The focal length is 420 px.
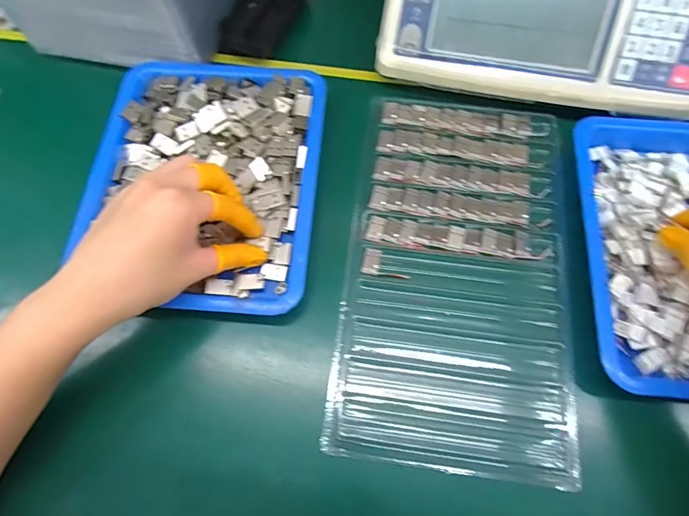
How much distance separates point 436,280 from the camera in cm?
31.6

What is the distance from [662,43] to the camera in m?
0.33

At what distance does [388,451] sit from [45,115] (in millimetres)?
446

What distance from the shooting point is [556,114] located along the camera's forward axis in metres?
0.36

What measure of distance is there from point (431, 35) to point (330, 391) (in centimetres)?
29.4

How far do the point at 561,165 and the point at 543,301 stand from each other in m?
0.12

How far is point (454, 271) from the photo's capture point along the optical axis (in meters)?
0.32

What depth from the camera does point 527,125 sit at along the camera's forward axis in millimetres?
363

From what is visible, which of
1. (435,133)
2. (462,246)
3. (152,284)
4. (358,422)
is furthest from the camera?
(435,133)

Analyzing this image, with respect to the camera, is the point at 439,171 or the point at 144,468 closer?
the point at 144,468

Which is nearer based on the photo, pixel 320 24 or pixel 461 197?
pixel 461 197

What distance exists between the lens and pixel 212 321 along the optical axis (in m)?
0.33

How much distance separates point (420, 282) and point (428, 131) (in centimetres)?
13.7

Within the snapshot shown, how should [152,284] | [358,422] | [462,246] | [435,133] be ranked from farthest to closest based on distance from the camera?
[435,133] > [462,246] > [358,422] > [152,284]

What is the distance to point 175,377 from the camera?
30.8 cm

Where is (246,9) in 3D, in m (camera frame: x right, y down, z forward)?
(-0.093, -0.236, 0.402)

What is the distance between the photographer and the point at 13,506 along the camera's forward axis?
0.27 metres

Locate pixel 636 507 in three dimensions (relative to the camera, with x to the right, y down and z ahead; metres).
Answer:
(0.192, 0.164, 0.278)

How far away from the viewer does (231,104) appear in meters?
0.34

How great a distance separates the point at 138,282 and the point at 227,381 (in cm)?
10.1

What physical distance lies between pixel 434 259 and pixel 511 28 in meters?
0.20

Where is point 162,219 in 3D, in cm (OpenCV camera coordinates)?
(-10.5, -2.2, 24.4)
